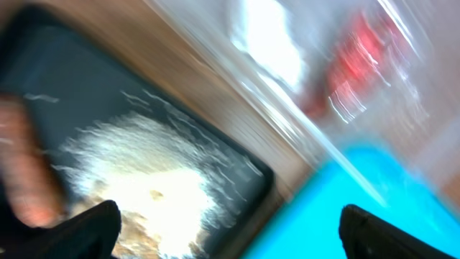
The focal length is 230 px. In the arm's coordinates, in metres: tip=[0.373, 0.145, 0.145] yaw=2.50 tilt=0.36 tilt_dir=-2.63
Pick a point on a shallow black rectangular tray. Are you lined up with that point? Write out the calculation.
Shallow black rectangular tray: at (56, 65)
Where the gripper would land: (207, 144)
Offset right in the image ≈ -0.140 m
Offset up in the image ≈ 0.077 m
Image right, in the arm's axes = (cos(yaw), sin(yaw)) = (cos(2.50), sin(2.50)) = (-0.801, 0.598)
Image up, in the arm's axes = (-sin(yaw), cos(yaw)) = (-0.598, -0.801)
Move = offset right × image right + offset up × image up = -0.140 × (-0.801, 0.598) + 0.077 × (-0.598, -0.801) = (0.066, -0.145) m
New position = tip + move = (0.373, 0.145) + (0.066, -0.145) = (0.439, 0.000) m
Distance to move = √(0.066² + (-0.145)²) = 0.159 m
Lined up (within 0.02 m)? 0.159 ≥ 0.02, so no
